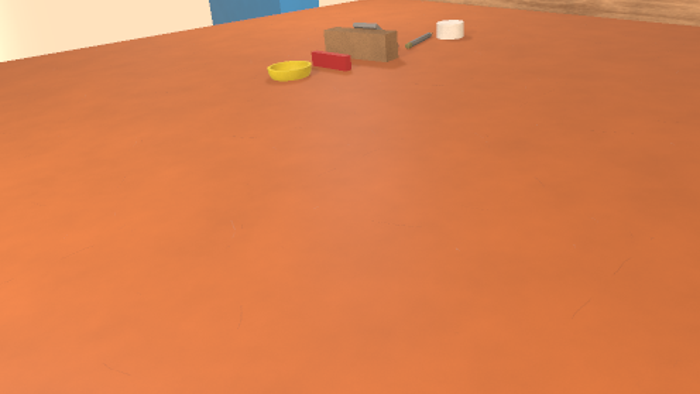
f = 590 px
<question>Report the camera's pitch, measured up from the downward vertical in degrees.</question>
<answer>64°</answer>
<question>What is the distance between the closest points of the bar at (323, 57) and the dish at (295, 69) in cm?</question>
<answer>2.6cm</answer>
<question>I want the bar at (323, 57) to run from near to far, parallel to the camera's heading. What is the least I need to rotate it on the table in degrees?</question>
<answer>42°</answer>
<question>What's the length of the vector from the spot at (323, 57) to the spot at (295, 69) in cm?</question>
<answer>7.1cm</answer>
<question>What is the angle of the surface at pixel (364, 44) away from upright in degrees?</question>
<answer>0°</answer>
